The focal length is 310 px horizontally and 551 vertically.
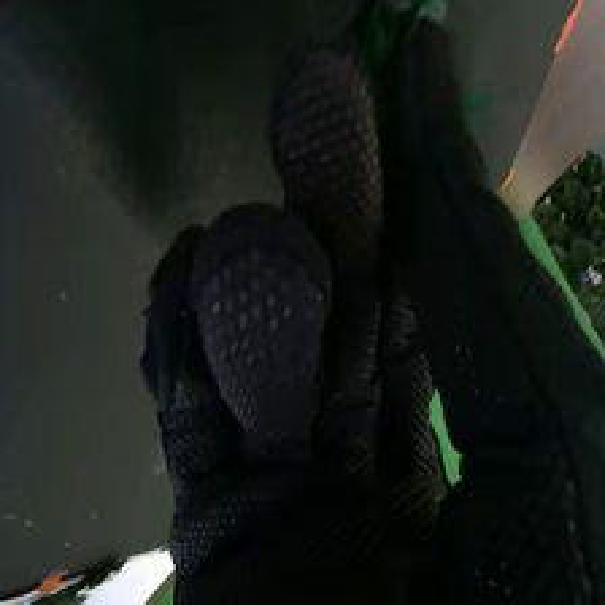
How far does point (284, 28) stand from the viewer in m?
0.110

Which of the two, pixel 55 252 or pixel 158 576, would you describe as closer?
pixel 55 252

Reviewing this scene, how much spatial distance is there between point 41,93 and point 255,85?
0.210 feet

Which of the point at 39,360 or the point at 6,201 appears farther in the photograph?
the point at 39,360

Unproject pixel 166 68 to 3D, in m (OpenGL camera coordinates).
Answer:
(-0.044, 0.042, -0.097)

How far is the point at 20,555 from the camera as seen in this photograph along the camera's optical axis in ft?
0.574

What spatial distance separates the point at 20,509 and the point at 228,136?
155 millimetres

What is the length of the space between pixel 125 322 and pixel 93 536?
135mm

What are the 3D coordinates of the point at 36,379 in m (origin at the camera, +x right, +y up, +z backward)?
(-0.114, -0.019, -0.128)

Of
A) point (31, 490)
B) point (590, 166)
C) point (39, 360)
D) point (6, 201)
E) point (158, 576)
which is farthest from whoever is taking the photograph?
point (590, 166)

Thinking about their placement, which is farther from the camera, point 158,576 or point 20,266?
point 158,576

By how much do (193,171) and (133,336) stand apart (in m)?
0.060

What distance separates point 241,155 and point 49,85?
0.204 ft

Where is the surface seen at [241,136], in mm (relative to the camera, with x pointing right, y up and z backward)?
(-26, 37, -123)

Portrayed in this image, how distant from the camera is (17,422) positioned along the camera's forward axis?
0.435 feet

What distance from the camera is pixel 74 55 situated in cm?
8.4

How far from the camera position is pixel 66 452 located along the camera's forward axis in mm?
158

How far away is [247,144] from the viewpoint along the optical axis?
126 mm

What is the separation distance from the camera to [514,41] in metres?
0.184

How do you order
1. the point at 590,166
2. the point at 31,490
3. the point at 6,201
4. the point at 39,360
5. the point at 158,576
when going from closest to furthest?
the point at 6,201 → the point at 39,360 → the point at 31,490 → the point at 158,576 → the point at 590,166

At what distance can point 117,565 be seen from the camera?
266 millimetres

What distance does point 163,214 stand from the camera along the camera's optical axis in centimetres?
12.2

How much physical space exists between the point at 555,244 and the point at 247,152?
2829 millimetres
